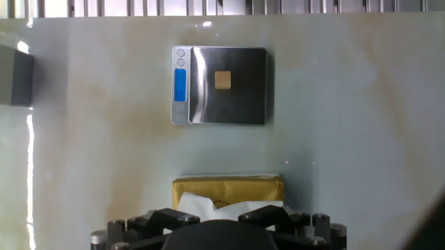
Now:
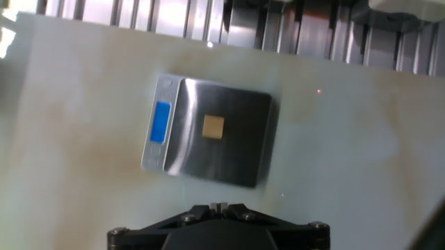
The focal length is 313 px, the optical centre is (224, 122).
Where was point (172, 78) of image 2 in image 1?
[183, 48]
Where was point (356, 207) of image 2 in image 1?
[351, 128]
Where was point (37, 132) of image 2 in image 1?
[85, 110]
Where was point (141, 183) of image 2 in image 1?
[173, 137]
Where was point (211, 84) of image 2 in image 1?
[215, 47]
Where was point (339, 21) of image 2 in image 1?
out of view
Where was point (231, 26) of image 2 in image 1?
[224, 1]
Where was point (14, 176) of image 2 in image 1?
[72, 147]
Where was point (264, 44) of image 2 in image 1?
[253, 9]
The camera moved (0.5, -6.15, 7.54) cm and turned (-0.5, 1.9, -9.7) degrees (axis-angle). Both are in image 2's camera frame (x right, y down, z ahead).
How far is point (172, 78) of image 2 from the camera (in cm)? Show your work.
Same point in image 1: (183, 48)
Lens distortion: small
Without the rotation = (183, 48) rotated by (0.5, -1.9, 9.7) degrees = (186, 38)
Parallax in y = 38 − 78 = -40 px
Pixels from centre = 38 − 122 = -84 px
Depth = (focal length × move down − pixels from centre × move ahead) / parallax = (313 × (-6.15) − (-84) × 7.54) / (-40) = (-1924.95 − (-633.36)) / (-40) = -1291.59 / (-40) = 32.3 cm
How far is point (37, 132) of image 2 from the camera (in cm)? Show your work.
Same point in image 1: (85, 110)
Lens distortion: small
Without the rotation = (85, 110) rotated by (0.5, -1.9, 9.7) degrees = (77, 83)
Parallax in y = 83 − 132 = -49 px
Pixels from centre = 83 − 122 = -39 px
Depth = (focal length × move down − pixels from centre × move ahead) / parallax = (313 × (-6.15) − (-39) × 7.54) / (-49) = (-1924.95 − (-294.06)) / (-49) = -1630.89 / (-49) = 33.3 cm
